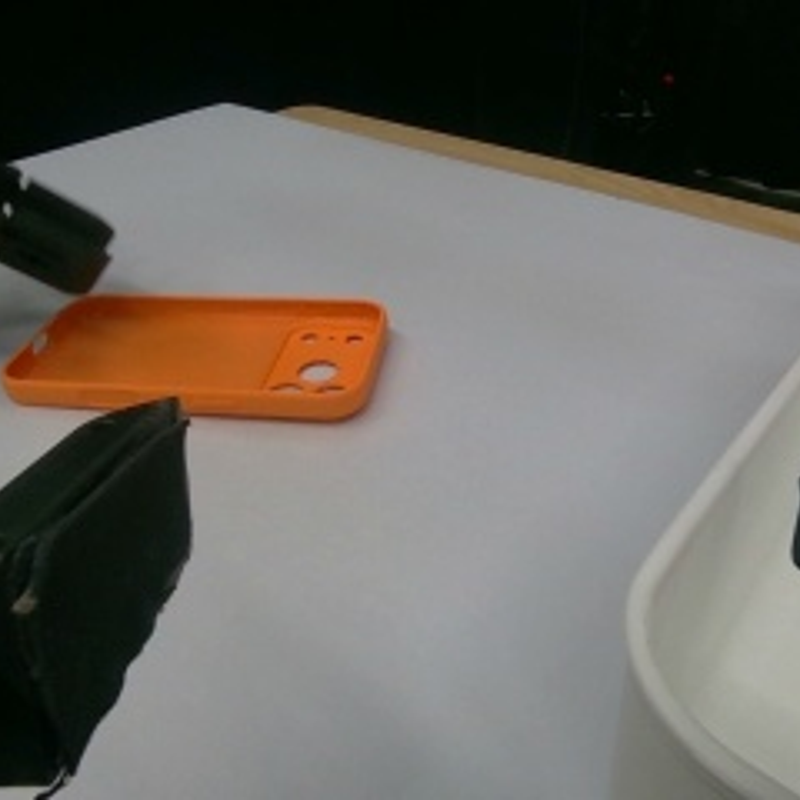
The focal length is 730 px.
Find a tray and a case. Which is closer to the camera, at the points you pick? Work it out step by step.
Tray: at (781, 418), depth ≈ 13.3 cm
Case: at (195, 355), depth ≈ 31.6 cm
Depths: 13.3 < 31.6
Closer: tray
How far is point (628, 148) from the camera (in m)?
1.824
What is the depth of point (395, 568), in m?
0.220
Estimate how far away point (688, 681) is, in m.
0.178
